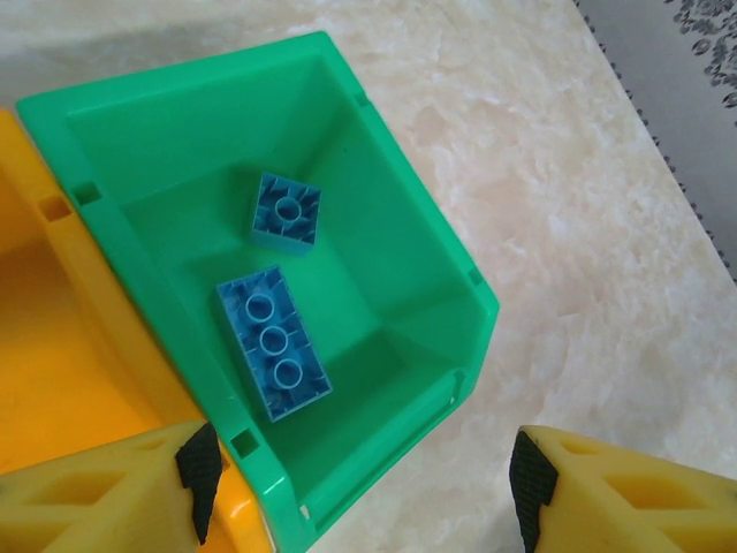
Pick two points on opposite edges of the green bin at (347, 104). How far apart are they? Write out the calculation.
True span: about 18.4 cm
Opposite edges: (172, 66), (406, 453)
Apparent span = sqrt((406 - 172)^2 + (453 - 66)^2) = 452 px
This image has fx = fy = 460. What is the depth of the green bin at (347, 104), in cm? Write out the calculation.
Depth = focal length * true span / apparent span = 460 * 18.4 / 452 = 18.7 cm
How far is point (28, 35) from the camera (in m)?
0.216
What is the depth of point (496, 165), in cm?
33.3
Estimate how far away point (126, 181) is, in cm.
19.4
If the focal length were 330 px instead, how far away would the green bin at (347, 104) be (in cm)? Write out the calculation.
Depth = focal length * true span / apparent span = 330 * 18.4 / 452 = 13.4 cm
